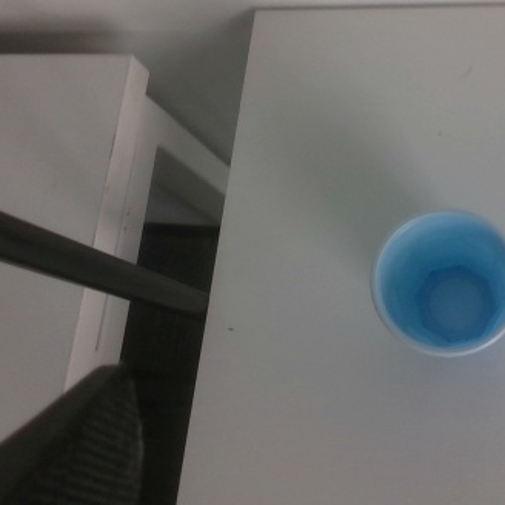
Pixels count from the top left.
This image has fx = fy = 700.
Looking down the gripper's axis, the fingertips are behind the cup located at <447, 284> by 10.2 in.
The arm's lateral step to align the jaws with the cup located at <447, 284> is 2.4 in right.
